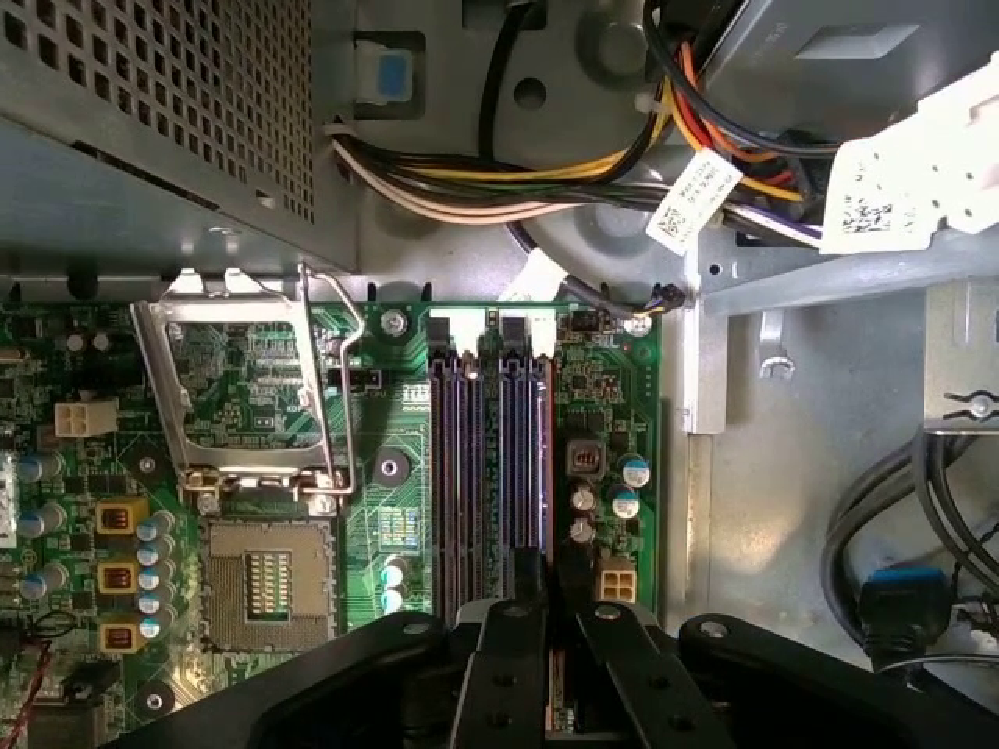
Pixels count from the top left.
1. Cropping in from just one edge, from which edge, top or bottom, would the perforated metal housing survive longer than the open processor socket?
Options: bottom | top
bottom
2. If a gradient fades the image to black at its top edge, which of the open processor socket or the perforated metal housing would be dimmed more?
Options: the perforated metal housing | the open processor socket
the perforated metal housing
